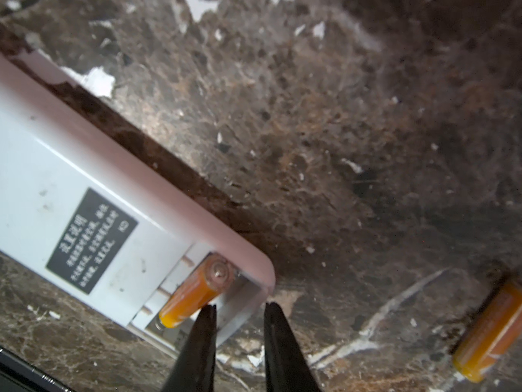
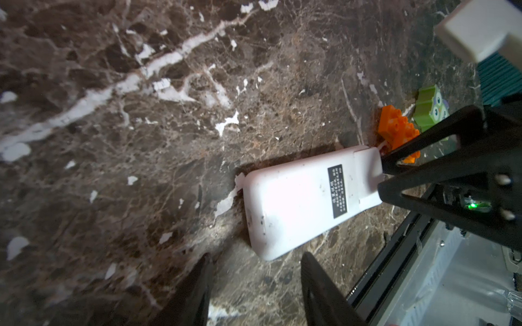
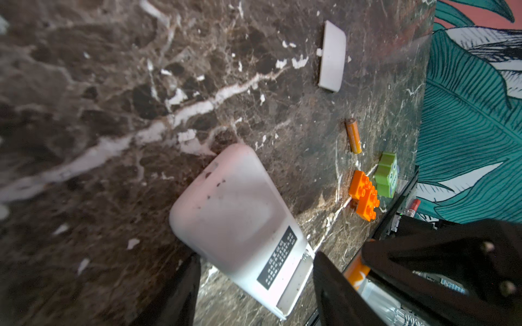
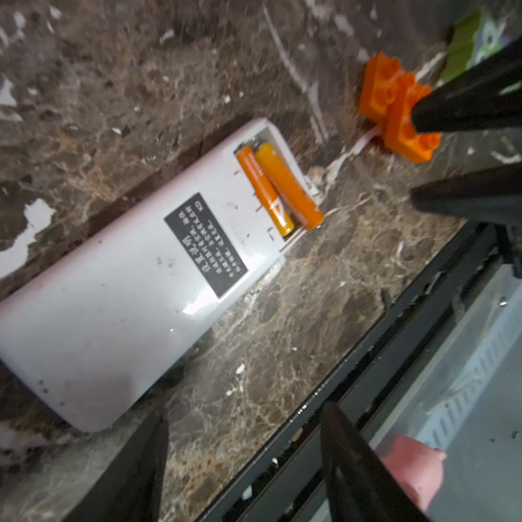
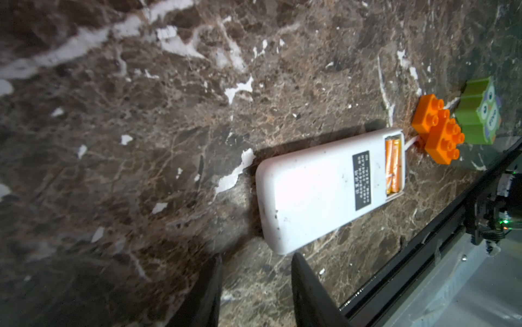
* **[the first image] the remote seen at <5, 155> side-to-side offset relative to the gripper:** 65 mm to the left.
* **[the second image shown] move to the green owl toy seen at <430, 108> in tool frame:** 231 mm to the right, 34 mm up, 174 mm forward.
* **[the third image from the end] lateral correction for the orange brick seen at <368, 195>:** Right.
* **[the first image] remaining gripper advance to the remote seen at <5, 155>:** 7 mm.
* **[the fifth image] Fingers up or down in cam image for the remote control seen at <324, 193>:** Up.
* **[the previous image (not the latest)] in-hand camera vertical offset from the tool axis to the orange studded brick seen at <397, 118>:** 77 mm up.
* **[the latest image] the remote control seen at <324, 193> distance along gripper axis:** 30 mm.
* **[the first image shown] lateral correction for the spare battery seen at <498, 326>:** Right.
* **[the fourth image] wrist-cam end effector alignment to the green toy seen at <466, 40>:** 163 mm to the right, 120 mm up.
